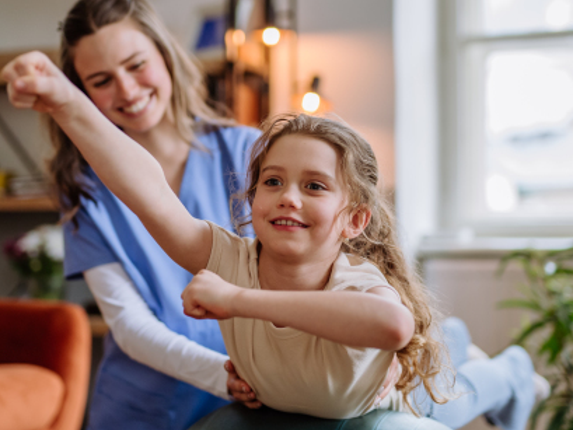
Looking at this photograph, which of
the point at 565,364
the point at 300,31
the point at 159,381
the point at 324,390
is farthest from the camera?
the point at 300,31

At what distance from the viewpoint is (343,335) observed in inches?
27.1

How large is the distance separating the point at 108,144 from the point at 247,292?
23 cm

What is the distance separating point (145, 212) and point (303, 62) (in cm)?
180

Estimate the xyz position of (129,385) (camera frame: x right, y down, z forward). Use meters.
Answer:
(-0.26, 0.28, 1.19)

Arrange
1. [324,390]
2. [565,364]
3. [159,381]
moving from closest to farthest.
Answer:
[324,390] → [159,381] → [565,364]

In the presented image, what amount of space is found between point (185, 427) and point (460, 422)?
449 millimetres

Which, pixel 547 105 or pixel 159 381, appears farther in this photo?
pixel 547 105

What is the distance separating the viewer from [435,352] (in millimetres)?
887

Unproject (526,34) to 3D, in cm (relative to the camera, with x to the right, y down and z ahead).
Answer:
(92, -70, 275)

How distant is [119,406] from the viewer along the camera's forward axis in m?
1.20

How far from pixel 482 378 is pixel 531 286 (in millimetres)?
1141

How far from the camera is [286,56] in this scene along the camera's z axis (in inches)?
100

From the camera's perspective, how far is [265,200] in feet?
2.65

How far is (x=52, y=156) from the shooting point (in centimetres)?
121

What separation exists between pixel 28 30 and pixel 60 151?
1.92 meters

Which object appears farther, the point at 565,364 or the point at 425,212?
the point at 425,212

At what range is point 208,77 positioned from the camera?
96.5 inches

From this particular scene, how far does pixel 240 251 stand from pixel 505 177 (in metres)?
2.17

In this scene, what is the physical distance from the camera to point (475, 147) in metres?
2.86

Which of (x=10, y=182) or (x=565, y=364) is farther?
(x=10, y=182)

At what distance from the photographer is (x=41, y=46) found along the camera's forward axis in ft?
9.28

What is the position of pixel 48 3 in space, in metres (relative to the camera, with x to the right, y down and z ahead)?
(-0.95, -0.85, 2.83)
